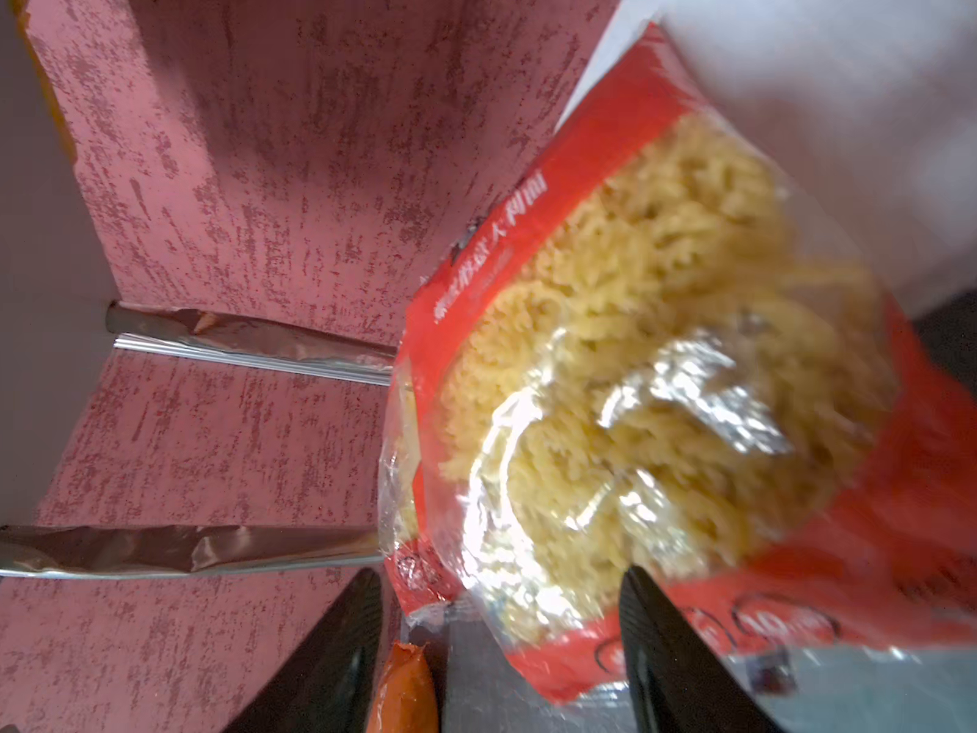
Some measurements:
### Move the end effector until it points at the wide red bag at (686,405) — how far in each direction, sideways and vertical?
right 5.1cm, up 2.9cm

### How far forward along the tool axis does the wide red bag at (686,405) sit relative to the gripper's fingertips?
2.7cm

